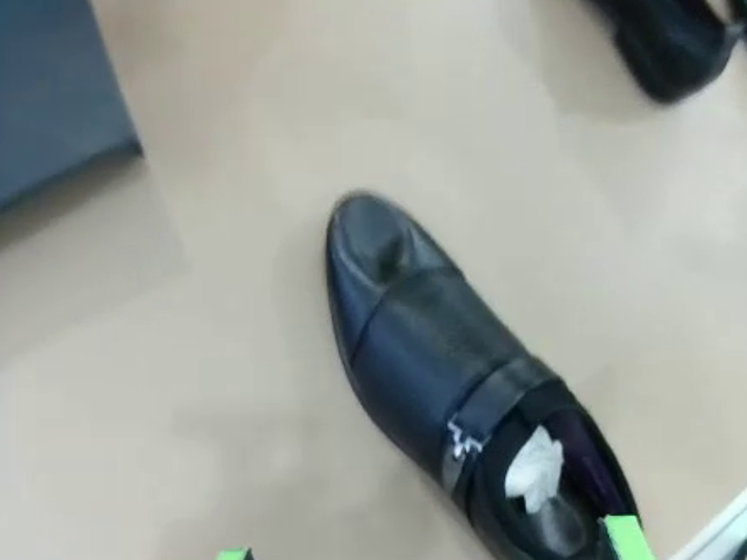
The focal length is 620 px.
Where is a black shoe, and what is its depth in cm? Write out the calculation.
Location: (444, 380)
Edges: (407, 453), (523, 347)
Size in pixels = √((523 - 407)² + (453 - 347)²) = 157 px
Real size ≈ 8.9 cm
Distance from the camera = focal length × real size / size in pixels = 620 × 8.9 / 157 = 35.1 cm
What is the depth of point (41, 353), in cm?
32.4
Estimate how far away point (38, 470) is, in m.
0.32
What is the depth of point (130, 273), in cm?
34.5
